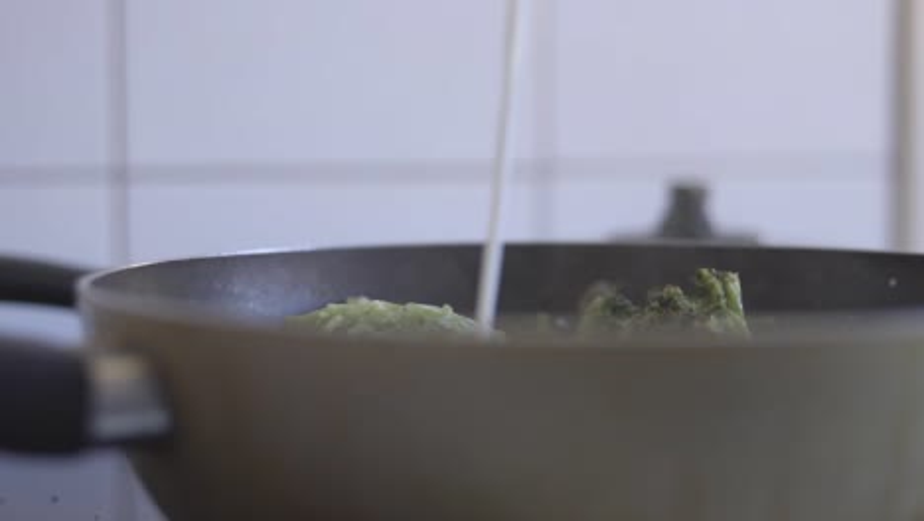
Compute the depth difference, the broccoli floret located at (x=668, y=308) minus the surface at (x=528, y=368). Use m. -> approximately 0.162 metres
Which sits closer to the camera, the surface at (x=449, y=364) or the surface at (x=889, y=287), in this frame? -> the surface at (x=449, y=364)
What is the distance between the surface at (x=449, y=364) and the broccoli floret located at (x=668, y=308), measured point to point? Use m. -> approximately 0.172 metres
How far off is the surface at (x=889, y=287) from the surface at (x=528, y=368)? Use m. -> approximately 0.235 metres
Find the distance between the surface at (x=761, y=255) and the camera. Use m. -> approximately 0.634 metres
